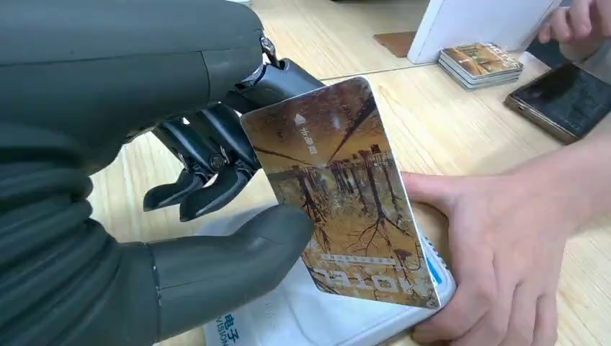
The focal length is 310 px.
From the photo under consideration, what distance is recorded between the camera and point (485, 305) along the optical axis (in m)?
0.14

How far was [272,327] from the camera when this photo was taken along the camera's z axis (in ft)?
0.41

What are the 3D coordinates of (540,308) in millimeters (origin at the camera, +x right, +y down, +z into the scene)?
(114, 66, 151)

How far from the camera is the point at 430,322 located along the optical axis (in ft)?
0.47

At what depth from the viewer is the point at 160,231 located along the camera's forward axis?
6.74 inches

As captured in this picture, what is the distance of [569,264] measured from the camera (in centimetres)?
18.8

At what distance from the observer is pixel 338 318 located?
13.2cm

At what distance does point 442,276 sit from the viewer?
148 millimetres

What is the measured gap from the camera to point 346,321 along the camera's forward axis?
131 mm

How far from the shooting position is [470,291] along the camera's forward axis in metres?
0.14

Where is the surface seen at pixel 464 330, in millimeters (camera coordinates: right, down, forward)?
(68, 69, 136)
